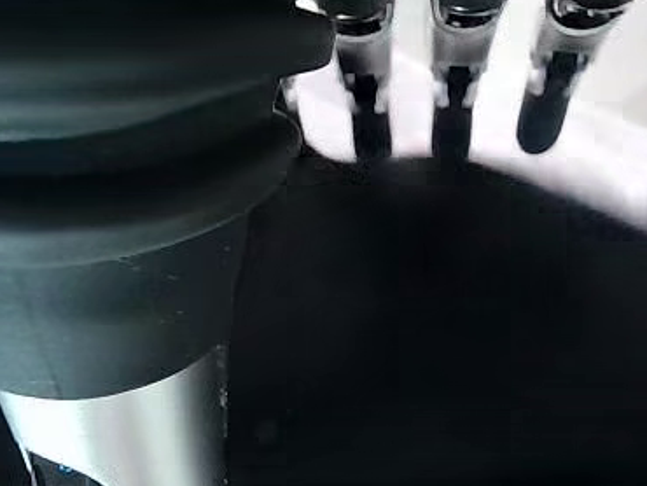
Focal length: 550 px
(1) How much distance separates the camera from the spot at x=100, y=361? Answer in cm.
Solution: 6.6 centimetres
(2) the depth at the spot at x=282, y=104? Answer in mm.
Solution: 189 millimetres
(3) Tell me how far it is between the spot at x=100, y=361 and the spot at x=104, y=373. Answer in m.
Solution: 0.002 metres
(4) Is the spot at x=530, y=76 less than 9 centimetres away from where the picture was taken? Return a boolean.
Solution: false
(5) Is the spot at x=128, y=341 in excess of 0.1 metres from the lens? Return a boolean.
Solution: false
